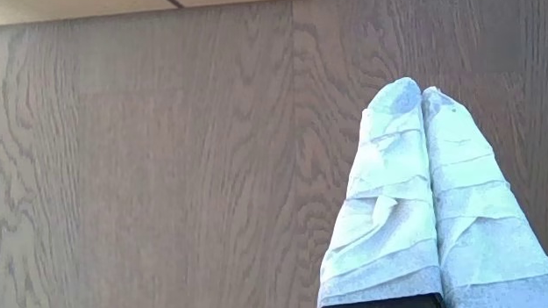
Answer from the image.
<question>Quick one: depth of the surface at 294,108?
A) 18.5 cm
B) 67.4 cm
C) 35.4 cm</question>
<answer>B) 67.4 cm</answer>
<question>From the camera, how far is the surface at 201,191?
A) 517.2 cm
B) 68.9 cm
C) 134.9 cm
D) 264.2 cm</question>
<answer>B) 68.9 cm</answer>
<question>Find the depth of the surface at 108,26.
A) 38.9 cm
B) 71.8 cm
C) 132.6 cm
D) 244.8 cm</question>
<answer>B) 71.8 cm</answer>
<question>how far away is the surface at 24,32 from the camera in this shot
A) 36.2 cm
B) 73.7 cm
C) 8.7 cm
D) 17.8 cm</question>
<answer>B) 73.7 cm</answer>
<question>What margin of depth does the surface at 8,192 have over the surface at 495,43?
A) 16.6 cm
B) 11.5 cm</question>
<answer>B) 11.5 cm</answer>
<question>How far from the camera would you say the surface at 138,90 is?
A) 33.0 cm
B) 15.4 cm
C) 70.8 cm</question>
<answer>C) 70.8 cm</answer>
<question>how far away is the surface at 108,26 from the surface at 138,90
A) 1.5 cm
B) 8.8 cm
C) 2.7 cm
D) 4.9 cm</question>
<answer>B) 8.8 cm</answer>
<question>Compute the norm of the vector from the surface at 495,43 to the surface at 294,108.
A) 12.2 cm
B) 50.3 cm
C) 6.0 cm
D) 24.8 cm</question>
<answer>D) 24.8 cm</answer>
